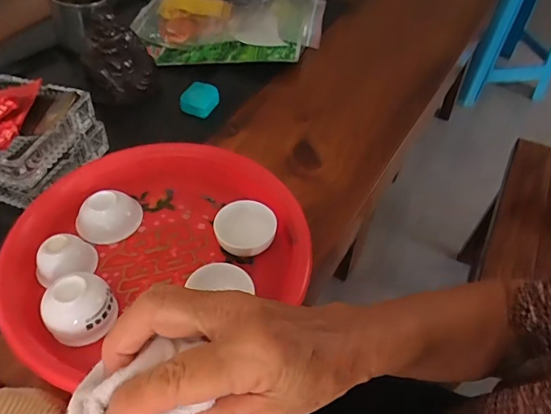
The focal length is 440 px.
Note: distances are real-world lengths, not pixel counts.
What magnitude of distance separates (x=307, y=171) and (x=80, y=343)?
274mm

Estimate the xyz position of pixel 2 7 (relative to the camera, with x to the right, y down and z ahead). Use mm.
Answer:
(-457, -334, 730)

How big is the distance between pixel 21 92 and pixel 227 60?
26.3cm

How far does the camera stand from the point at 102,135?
0.482 meters

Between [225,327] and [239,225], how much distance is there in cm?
19.1

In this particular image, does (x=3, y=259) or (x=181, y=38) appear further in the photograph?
(x=181, y=38)

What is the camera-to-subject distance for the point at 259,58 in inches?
23.33

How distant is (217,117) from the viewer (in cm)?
53.9

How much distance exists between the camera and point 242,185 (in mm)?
438

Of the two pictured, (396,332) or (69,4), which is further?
(69,4)

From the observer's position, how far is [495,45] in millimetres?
1659

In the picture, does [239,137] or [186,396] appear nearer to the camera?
[186,396]

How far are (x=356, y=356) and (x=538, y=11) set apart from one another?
6.048 feet

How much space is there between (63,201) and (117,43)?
0.803ft

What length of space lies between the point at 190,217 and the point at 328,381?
0.809ft

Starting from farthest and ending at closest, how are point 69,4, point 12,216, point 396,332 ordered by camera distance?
point 69,4, point 12,216, point 396,332

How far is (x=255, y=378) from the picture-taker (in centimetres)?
18.9

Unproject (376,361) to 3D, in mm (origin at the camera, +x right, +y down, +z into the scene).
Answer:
(53, 83, 239)

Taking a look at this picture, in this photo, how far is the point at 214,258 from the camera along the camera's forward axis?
1.286ft

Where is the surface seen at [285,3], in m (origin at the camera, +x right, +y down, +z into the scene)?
(0.013, -0.306, 0.688)

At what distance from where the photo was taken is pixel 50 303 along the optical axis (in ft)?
1.046

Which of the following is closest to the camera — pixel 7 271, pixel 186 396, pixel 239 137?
pixel 186 396

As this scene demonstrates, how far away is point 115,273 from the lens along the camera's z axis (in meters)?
0.378
